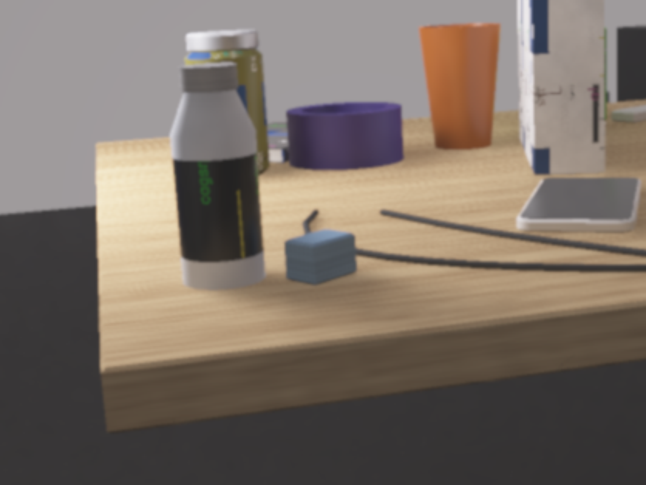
What's the distance to the phone at (581, 206) from the camera position? Give it in inches.
26.9 inches.
What's the distance to the spot at pixel (493, 224) from the camera position? Give it in inches.
26.9 inches.
What's the distance to the spot at pixel (172, 464) from the camera position? Give it in inches.
90.1 inches.
What's the distance to the spot at pixel (203, 229) from the camera position? Give it in inches.
22.1 inches.
What's the distance to the spot at pixel (543, 14) from the camera position? Give it in inches.
32.1 inches.
